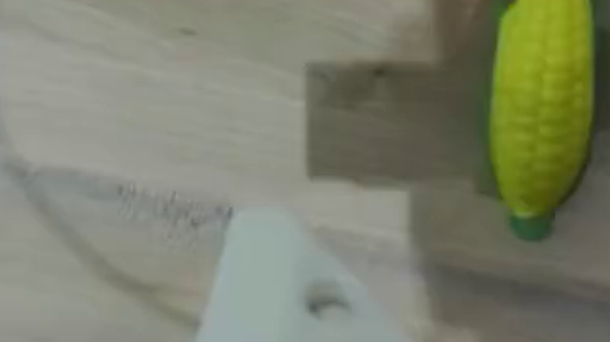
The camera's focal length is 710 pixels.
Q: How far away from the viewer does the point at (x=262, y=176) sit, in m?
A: 0.273m
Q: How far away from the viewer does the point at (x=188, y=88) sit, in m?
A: 0.265m
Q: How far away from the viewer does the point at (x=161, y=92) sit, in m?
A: 0.268m
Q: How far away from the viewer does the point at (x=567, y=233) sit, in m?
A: 0.259m
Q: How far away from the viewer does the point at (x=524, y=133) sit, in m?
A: 0.217m
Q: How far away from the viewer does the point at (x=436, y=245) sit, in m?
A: 0.271m
